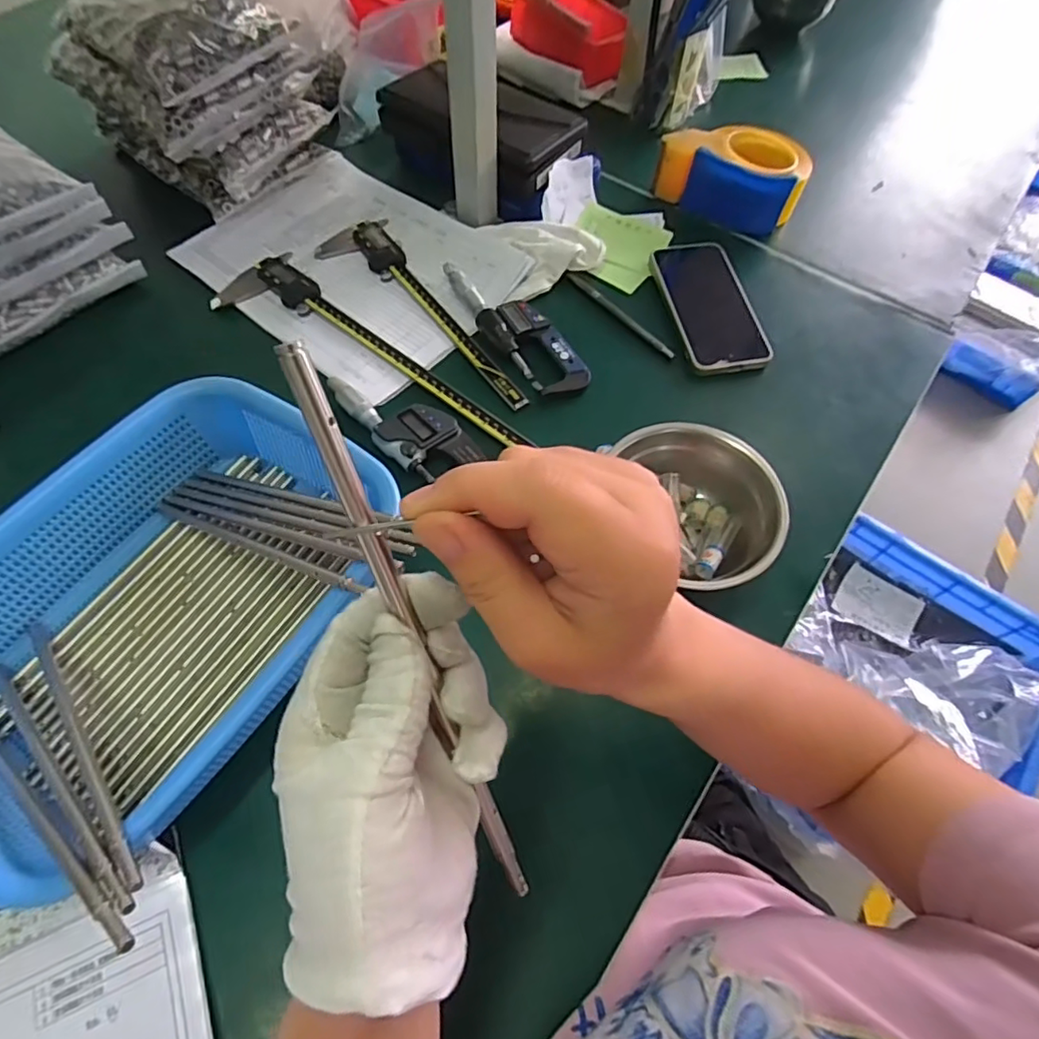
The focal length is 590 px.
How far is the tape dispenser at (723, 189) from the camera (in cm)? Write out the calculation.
Edge pixels: (653, 180), (808, 180)
Physical size ≈ 16.0 cm
Apparent size = 808 − 653 = 155 px
Distance from the camera = focal length × physical size ÷ apparent size = 590 × 16.0 ÷ 155 = 60.9 cm
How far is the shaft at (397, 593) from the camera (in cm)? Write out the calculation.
Edge pixels: (286, 343), (519, 896)
Physical size ≈ 20.4 cm
Apparent size = √((519 − 286)² + (896 − 343)²) = 600 px
Distance from the camera = focal length × physical size ÷ apparent size = 590 × 20.4 ÷ 600 = 20.1 cm
